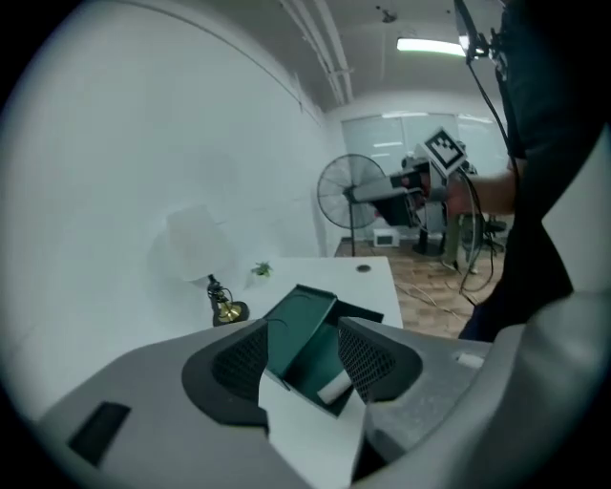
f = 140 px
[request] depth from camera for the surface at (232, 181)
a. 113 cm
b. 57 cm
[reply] b. 57 cm
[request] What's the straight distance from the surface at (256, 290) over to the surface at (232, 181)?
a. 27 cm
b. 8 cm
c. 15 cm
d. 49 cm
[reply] d. 49 cm
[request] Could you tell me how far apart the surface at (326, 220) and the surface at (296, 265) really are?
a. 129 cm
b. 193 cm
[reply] a. 129 cm
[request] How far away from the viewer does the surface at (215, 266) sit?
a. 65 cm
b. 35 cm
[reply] b. 35 cm
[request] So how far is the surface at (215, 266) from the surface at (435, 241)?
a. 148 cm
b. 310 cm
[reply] b. 310 cm
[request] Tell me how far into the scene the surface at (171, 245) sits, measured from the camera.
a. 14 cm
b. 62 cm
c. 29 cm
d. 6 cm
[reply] c. 29 cm
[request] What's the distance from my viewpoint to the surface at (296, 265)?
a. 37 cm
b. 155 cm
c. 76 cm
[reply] c. 76 cm
